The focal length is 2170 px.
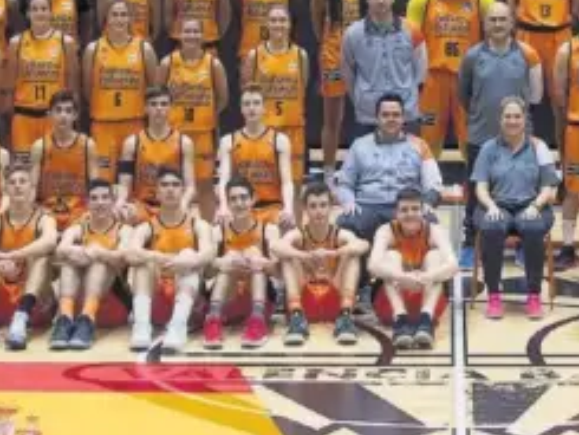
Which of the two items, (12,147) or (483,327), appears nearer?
(483,327)

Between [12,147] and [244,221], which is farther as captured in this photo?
[12,147]

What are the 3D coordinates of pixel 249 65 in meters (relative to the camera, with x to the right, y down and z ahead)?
(-0.24, -0.93, 13.22)

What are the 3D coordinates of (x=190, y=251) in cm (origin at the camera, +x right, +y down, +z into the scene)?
(-52, 18, 1149)

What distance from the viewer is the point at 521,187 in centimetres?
1202

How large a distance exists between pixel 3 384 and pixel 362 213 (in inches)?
92.9

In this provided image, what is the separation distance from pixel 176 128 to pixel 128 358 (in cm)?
209

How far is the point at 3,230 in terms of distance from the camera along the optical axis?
1172cm

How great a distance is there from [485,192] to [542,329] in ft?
2.88

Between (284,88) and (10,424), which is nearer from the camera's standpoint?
(10,424)

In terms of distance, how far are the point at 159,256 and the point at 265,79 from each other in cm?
202

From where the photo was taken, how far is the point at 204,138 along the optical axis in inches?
521

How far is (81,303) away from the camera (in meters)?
11.7

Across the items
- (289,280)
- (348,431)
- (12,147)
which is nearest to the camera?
(348,431)

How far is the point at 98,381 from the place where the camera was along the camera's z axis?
10647 millimetres

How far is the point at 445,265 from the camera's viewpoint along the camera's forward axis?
1134cm

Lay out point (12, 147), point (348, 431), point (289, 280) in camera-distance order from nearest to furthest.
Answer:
point (348, 431) → point (289, 280) → point (12, 147)

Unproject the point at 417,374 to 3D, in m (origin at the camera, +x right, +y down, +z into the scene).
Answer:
(0.63, 0.78, 10.72)

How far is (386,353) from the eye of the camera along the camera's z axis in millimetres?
11155

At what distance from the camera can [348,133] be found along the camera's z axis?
1714cm

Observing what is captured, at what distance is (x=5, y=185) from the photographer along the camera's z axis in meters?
11.8

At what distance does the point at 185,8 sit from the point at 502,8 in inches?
99.7

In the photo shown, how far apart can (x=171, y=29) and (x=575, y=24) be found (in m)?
3.70
